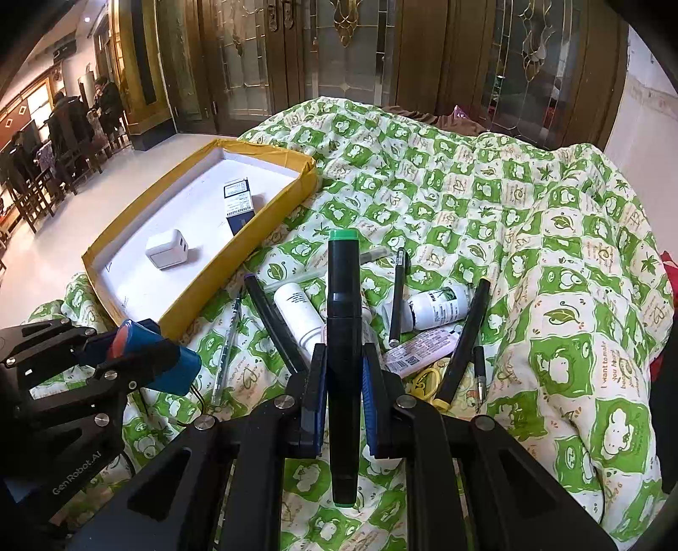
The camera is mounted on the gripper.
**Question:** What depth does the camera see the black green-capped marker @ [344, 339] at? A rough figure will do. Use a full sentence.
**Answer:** The depth of the black green-capped marker @ [344, 339] is 10 cm.

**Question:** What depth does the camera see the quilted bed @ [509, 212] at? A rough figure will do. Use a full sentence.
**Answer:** The depth of the quilted bed @ [509, 212] is 30 cm.

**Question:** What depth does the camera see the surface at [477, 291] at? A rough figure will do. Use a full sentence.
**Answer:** The depth of the surface at [477, 291] is 23 cm.

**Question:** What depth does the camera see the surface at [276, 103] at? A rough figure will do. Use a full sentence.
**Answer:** The depth of the surface at [276, 103] is 129 cm.

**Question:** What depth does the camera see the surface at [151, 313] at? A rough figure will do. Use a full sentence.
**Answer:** The depth of the surface at [151, 313] is 24 cm.

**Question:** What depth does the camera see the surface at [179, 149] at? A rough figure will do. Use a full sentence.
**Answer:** The depth of the surface at [179, 149] is 165 cm.

